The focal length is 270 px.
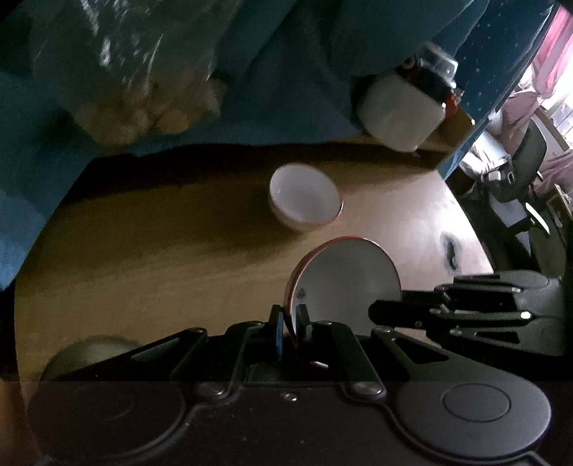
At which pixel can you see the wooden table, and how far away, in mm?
(143, 251), 245 mm

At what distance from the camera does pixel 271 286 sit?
0.267m

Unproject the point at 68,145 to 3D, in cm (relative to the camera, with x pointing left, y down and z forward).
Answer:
(21.8, -9.9, 18.6)

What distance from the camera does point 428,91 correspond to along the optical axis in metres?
0.244

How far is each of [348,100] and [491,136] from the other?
7.283 feet

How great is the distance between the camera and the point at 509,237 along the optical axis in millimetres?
1047

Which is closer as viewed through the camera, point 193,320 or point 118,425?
point 118,425

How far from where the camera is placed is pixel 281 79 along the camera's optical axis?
0.279m

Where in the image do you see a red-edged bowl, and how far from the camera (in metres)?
(343, 283), 0.176 metres

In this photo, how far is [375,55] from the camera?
22.6 cm

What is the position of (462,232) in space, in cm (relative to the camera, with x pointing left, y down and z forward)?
(-31.4, -2.2, 40.2)

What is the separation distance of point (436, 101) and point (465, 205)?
4.633 ft

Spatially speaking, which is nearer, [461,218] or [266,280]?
[266,280]

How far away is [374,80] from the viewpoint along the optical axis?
27.6 centimetres

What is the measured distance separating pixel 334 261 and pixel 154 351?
127mm

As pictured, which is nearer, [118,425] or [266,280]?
[118,425]

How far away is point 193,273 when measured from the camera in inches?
9.85

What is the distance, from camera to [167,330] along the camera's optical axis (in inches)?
8.57

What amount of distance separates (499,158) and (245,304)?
2016 millimetres
